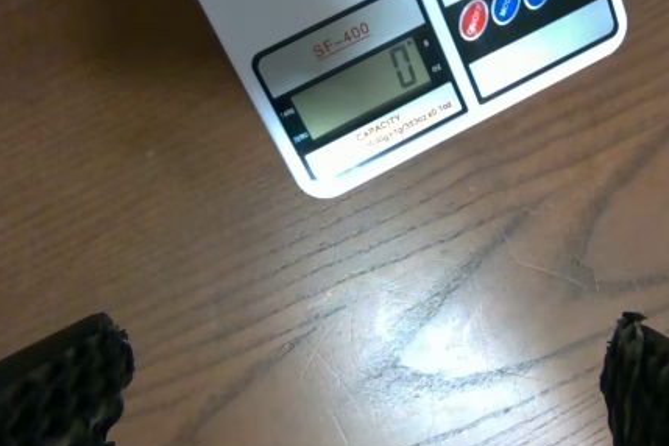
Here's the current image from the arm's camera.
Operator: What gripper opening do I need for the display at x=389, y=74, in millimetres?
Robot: A grasp on the display at x=389, y=74 requires a jaw opening of about 18 mm.
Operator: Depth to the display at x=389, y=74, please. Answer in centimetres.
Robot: The distance between the lens and the display at x=389, y=74 is 19.4 cm.
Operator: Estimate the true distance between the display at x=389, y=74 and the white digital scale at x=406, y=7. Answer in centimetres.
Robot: A string stretched from the display at x=389, y=74 to the white digital scale at x=406, y=7 would measure 2.5 cm.
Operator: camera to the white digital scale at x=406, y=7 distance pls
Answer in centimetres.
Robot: From where the picture was taken, the white digital scale at x=406, y=7 is about 18.9 cm away.
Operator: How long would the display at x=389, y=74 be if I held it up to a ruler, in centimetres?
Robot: At full length, the display at x=389, y=74 measures close to 5.1 cm.
